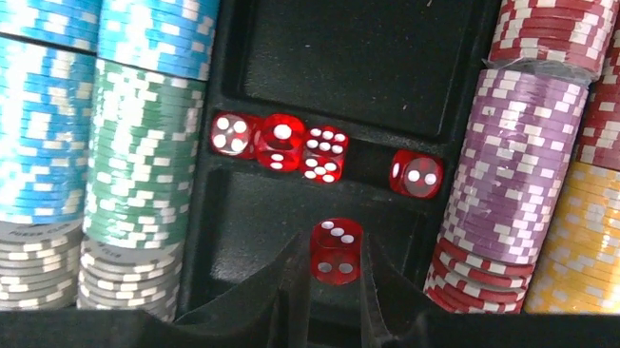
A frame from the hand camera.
Q1. For a two-finger grasp, how wide is the tiny red dice at [416, 175]? Reply in plain English.
A1. The true width of the tiny red dice at [416, 175] is 21mm.

Q2. Depth to the red die at [337, 232], please. Reply in plain English.
A2. Looking through the camera, the red die at [337, 232] is about 152mm away.

Q3. Range to the tiny red dice at [416, 175]? Reply in plain English.
A3. The estimated depth of the tiny red dice at [416, 175] from the camera is 168mm.

